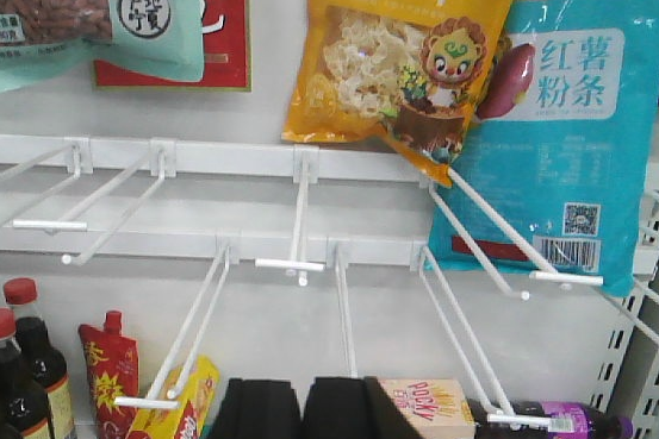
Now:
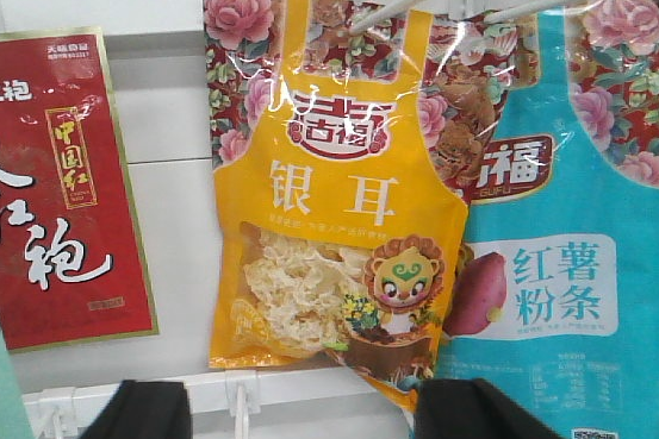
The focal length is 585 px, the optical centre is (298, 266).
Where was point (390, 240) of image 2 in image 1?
[446, 19]
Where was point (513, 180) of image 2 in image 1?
out of view
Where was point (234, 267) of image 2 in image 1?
[315, 49]
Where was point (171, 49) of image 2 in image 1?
out of view
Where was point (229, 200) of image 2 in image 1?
out of view
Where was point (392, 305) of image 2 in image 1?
[439, 79]
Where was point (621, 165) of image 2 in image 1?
out of view
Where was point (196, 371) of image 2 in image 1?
[270, 142]
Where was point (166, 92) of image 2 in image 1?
out of view
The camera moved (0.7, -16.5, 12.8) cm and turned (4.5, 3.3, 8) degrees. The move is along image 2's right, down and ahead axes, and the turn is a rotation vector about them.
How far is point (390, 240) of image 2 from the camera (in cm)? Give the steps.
Match in image 1: (446, 19)
Lens distortion: small
Without the rotation = (446, 19) rotated by (-4.5, -3.3, -8) degrees = (376, 59)
Disparity in y = 59 - 240 = -181 px
Pixels from centre = 59 - 266 = -207 px
Depth = (focal length · move down - pixels from centre · move ahead) / disparity = (585 · (-16.5) - (-207) · 12.8) / (-181) = (-9652.5 - (-2649.6)) / (-181) = -7002.9 / (-181) = 38.7 cm
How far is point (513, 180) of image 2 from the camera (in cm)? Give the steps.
Match in image 1: out of view, so can't triangulate
Estimated depth ≈ 38.6 cm
